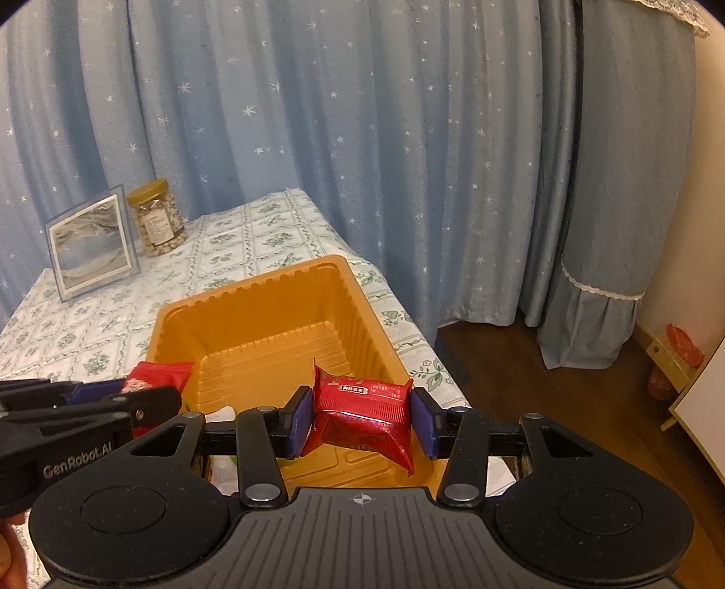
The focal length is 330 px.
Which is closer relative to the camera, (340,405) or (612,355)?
(340,405)

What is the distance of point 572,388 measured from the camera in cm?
109.5

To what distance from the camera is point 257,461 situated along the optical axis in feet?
0.220

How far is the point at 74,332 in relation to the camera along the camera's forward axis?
415mm

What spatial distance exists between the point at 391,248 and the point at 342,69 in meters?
0.549

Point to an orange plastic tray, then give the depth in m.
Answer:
[362, 312], 0.279 m

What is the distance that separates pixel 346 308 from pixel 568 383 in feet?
3.837

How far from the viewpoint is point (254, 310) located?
1.140ft

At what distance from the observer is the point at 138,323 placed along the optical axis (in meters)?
0.411

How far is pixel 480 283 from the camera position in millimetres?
1264

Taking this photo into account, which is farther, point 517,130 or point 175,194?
point 517,130

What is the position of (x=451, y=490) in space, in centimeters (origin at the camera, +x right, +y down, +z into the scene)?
(1.7, 3.4, 5.7)

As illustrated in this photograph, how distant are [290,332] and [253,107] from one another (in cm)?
58.0

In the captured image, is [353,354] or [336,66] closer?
[353,354]

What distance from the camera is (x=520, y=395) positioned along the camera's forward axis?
111.5 centimetres

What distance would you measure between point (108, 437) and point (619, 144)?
1.097 m

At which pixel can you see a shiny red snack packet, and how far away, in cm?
[362,417], 12.5 cm

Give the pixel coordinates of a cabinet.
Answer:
[698,407]

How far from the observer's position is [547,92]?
0.784m

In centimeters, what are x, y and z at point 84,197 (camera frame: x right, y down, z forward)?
(-71.1, -29.9, 61.2)
